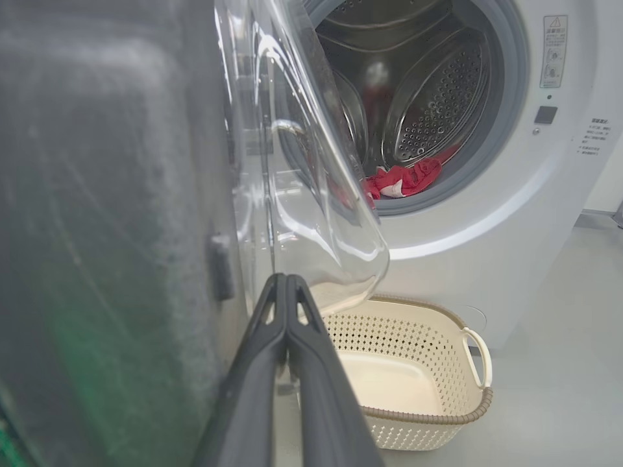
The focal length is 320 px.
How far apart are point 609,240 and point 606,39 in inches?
40.15

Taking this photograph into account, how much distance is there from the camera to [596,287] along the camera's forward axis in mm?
899

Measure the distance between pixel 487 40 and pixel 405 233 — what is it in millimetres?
285

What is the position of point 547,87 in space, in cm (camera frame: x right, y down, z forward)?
(29.9, -18.5, 42.9)

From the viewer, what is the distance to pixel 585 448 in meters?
0.526

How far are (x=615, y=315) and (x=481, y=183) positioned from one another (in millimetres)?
639

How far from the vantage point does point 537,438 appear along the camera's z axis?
1.764ft

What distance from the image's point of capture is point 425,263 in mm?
563

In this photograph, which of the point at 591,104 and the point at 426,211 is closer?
the point at 591,104

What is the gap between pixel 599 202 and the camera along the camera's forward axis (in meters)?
1.106

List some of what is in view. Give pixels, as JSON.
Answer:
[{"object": "perforated steel drum", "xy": [435, 97]}]

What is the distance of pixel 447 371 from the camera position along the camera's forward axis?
569mm

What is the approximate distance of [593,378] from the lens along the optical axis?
0.647m

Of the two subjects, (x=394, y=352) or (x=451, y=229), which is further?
(x=394, y=352)

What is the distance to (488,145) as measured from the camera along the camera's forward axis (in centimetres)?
47.5

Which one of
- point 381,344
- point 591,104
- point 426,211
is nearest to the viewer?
point 591,104

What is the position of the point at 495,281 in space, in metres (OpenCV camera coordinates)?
(0.314, 0.084, 0.569)

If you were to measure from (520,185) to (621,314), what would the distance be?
24.32 inches
